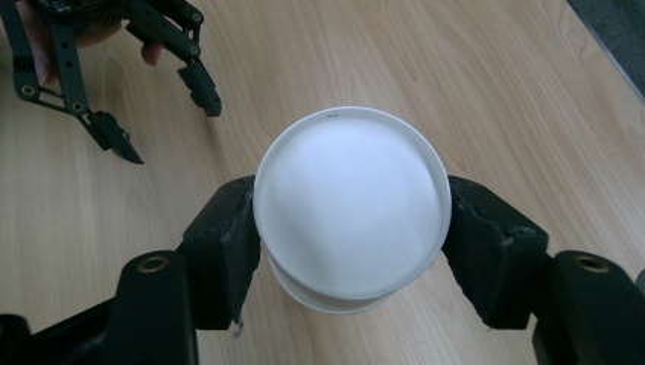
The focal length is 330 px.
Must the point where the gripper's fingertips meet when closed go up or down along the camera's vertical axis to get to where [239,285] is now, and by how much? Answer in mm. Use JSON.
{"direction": "down", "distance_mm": 17}

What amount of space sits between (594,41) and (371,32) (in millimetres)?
222

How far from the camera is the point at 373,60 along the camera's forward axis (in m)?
0.328

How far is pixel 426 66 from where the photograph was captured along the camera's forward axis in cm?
32.5

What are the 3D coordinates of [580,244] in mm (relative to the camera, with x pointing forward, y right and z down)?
(270, 212, 51)

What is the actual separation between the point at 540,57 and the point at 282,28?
0.261 m

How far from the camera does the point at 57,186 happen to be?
296 mm

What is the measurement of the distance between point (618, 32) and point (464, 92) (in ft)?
4.043

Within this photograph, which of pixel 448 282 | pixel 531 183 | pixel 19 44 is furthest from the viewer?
pixel 531 183

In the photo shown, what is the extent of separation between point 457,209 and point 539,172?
0.257 metres

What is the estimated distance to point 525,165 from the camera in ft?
0.956

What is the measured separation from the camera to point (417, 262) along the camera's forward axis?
8.1 cm

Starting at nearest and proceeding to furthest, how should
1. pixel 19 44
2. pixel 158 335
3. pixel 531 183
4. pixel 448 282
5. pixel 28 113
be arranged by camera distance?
pixel 158 335
pixel 19 44
pixel 448 282
pixel 531 183
pixel 28 113

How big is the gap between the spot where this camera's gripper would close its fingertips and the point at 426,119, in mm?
224

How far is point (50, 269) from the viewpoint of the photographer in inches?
10.77

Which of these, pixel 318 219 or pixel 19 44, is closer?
pixel 318 219

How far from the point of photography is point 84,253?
277 millimetres

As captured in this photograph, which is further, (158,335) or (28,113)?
(28,113)

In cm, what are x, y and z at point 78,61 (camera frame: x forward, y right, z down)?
(19.2, -14.2, -7.0)

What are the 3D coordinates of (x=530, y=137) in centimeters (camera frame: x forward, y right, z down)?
(29.9, 19.0, -4.0)

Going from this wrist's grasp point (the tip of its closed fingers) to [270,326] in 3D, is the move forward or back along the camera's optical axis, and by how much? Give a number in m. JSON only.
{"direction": "forward", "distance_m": 0.144}

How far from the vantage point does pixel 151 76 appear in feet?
1.078

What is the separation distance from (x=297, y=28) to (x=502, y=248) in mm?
331

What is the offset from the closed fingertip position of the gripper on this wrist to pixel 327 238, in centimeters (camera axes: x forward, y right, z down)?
(-3.0, -0.7, 0.7)

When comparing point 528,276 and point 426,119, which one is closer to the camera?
point 528,276

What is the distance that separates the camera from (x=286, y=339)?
253 mm
